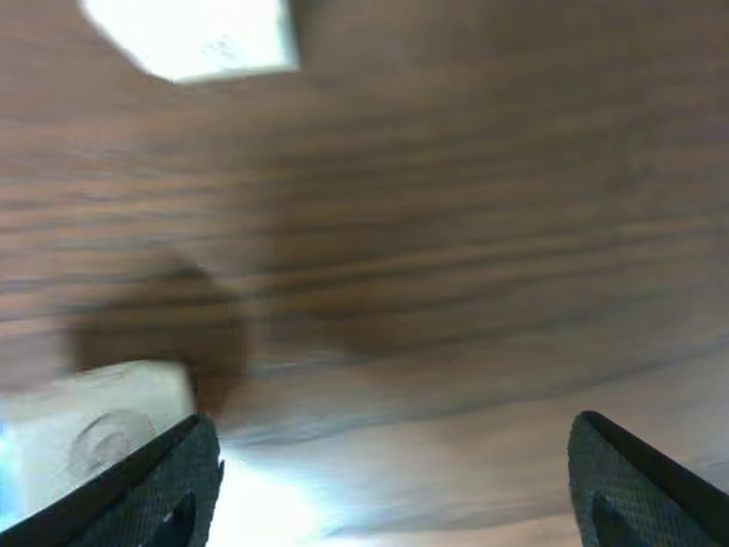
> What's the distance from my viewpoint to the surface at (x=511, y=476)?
~4.8 inches.
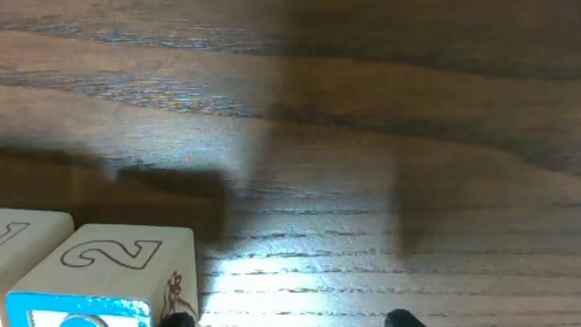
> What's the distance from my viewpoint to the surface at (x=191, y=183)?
~4.2 inches.
